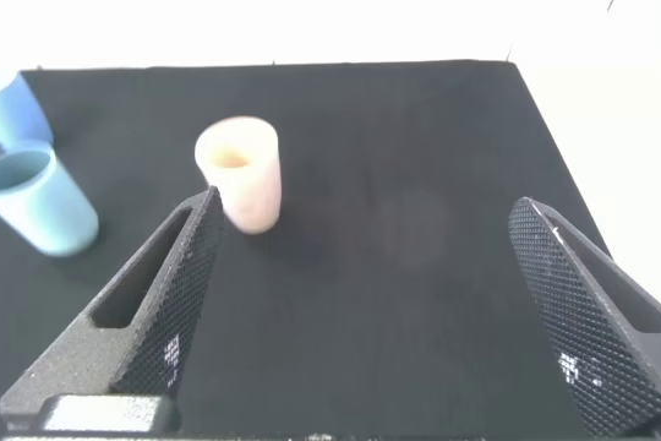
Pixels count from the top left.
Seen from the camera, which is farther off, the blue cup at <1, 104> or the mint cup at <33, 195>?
blue cup

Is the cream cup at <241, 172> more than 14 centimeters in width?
No.

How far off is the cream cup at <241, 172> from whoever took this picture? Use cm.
36.5

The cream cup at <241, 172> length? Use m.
0.115

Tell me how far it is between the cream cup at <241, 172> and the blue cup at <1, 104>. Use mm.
353

